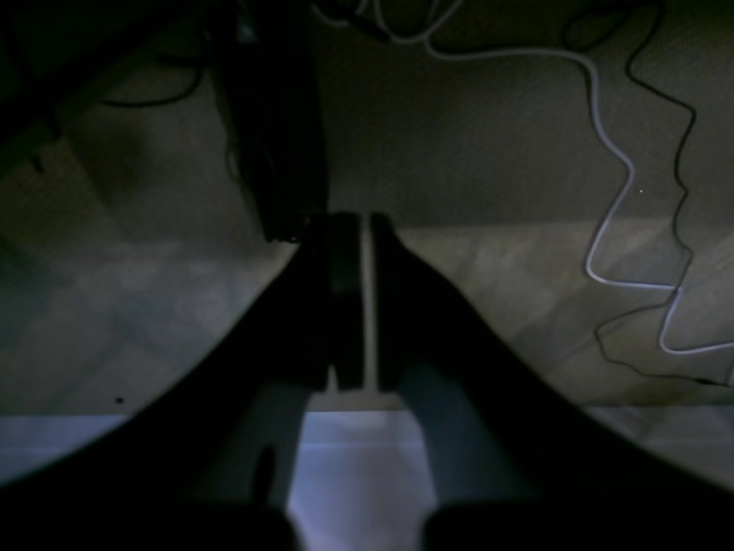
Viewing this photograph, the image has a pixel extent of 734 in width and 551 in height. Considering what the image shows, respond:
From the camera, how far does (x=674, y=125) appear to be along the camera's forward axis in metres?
0.540

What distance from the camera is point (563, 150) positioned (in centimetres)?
56.1

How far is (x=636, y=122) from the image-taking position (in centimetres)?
53.6

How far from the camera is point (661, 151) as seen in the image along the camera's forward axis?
0.564 m

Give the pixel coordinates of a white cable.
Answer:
[601,229]

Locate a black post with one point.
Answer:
(271, 114)
